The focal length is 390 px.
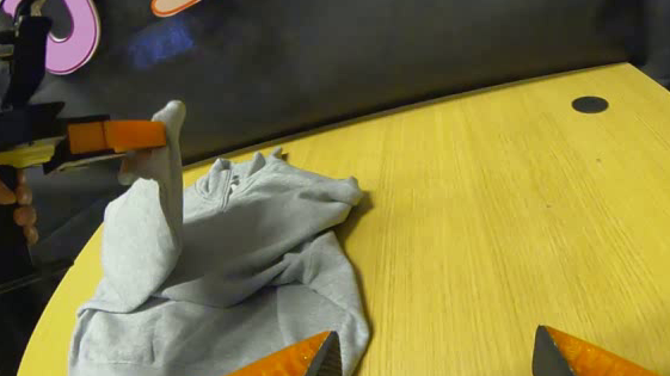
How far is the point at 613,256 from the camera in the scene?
24.6 centimetres

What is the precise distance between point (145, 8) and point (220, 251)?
0.489 metres

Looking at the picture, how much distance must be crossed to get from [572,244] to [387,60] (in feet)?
1.377

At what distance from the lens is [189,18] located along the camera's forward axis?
0.561m

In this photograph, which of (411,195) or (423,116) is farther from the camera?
(423,116)

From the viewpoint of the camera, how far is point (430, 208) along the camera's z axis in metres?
0.396

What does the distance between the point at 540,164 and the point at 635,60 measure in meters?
0.351

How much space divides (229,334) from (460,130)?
40.8 cm

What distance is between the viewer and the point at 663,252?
22.1cm

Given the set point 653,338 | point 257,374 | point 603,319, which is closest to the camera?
point 257,374

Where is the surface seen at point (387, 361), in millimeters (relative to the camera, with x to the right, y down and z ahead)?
(33, 152, 269)

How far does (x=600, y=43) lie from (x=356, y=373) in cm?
61.7

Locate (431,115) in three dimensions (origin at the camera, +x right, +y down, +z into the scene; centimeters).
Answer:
(14.6, -12.8, 56.9)

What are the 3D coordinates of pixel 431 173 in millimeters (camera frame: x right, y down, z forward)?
(115, -19, 448)

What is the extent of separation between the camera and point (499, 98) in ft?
1.748

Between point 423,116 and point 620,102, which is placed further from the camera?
point 423,116

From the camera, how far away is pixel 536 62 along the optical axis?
510 millimetres

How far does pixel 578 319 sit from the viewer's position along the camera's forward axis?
22.1 centimetres

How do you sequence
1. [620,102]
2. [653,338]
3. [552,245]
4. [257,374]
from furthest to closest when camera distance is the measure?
[620,102]
[552,245]
[653,338]
[257,374]

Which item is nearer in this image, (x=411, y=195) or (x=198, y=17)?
(x=411, y=195)

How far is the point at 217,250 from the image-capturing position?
1.399 feet

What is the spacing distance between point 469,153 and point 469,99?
16.5 cm

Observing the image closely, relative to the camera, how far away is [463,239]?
1.114ft
